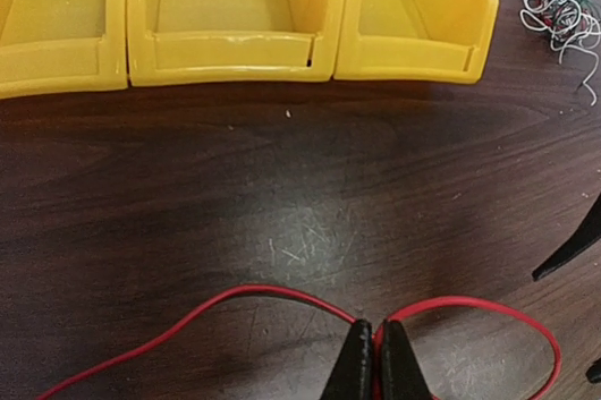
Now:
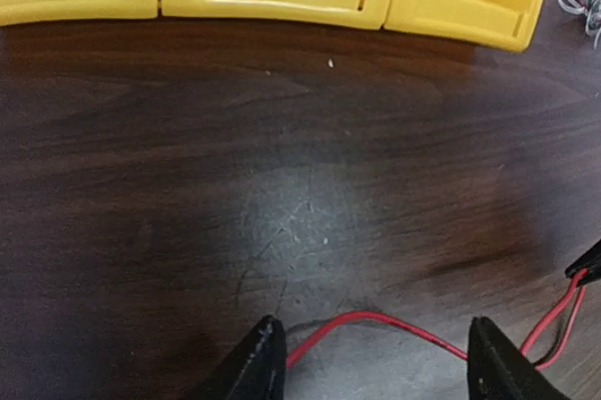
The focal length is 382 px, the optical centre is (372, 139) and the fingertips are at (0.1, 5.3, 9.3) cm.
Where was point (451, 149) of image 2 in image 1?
[406, 184]
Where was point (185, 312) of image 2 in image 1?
[170, 343]
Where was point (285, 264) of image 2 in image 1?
[253, 299]
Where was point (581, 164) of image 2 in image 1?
[542, 184]
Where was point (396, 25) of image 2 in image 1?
[345, 75]
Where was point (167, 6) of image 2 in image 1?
[135, 78]
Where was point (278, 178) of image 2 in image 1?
[244, 224]
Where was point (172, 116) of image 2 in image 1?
[149, 173]
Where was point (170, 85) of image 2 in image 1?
[145, 145]
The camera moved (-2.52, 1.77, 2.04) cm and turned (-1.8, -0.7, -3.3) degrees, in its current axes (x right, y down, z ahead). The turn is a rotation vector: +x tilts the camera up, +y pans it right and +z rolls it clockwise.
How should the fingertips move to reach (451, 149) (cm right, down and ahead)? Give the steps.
Match in image 1: (406, 184)
Lens distortion: small
Without the rotation = (406, 184) rotated by (1.8, 0.7, 3.3) degrees = (408, 174)
Parallax in x = 408 - 451 = -43 px
Pixels from centre = 408 - 372 = 36 px
Depth = (focal length * move right - pixels from centre * move ahead) / parallax = (382 * (-2.52) - 36 * 2.04) / (-43) = (-962.64 - 73.44) / (-43) = -1036.08 / (-43) = 24.1 cm
Right of the camera = (x - centre x) * depth / focal length = (451 - 372) * 24.1 / 382 = 5.0 cm
Down from the camera = (y - centre y) * depth / focal length = (149 - 139) * 24.1 / 382 = 0.6 cm
Offset = (right, down, depth) - fingertips = (5.0, 0.6, 24.1) - (0.1, 5.3, 9.3) = (4.9, -4.7, 14.8) cm
If I closed now, would that point be between the fingertips? no
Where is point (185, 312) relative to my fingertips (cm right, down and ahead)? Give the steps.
Match in image 1: (170, 343)
Lens distortion: too large to triangulate
Estimated depth: about 14.0 cm
Right of the camera: about -8.1 cm
Down from the camera: about 7.5 cm
Offset = (right, down, depth) - fingertips = (-8.1, 7.5, 14.0) - (0.1, 5.3, 9.3) = (-8.2, 2.2, 4.7) cm
If I closed now, would that point be between the fingertips? no
